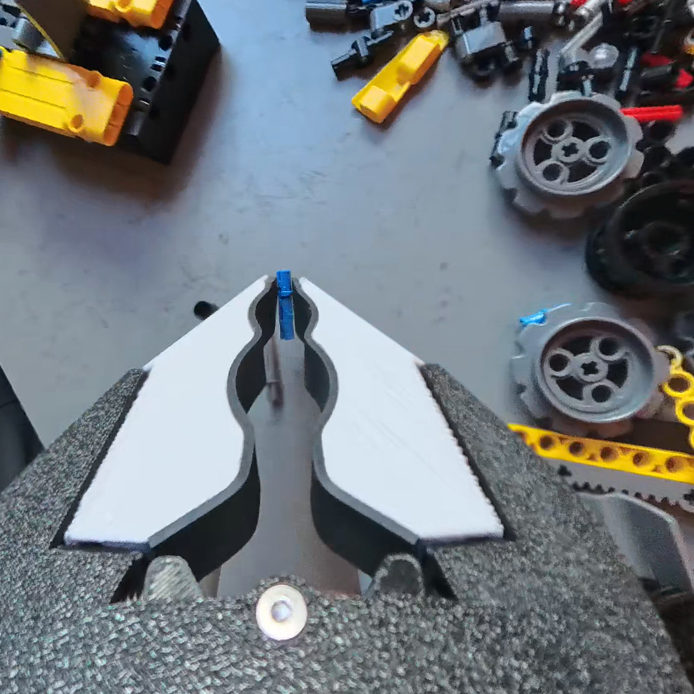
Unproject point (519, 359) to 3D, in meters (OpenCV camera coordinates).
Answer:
(0.051, 0.003, 0.146)

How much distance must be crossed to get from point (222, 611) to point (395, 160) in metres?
0.153

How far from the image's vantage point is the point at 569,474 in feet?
0.477

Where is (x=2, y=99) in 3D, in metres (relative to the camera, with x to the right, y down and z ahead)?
(-0.134, -0.096, 0.149)

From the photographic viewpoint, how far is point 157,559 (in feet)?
0.194

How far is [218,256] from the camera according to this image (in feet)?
0.562

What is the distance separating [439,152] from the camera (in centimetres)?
16.1

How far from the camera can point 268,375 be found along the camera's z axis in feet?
0.532

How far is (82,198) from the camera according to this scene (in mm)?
181

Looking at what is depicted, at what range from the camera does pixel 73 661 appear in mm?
45

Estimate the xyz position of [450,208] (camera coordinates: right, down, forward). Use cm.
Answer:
(3.4, -4.9, 16.0)

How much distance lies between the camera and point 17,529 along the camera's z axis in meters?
0.059

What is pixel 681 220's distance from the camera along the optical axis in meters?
0.137
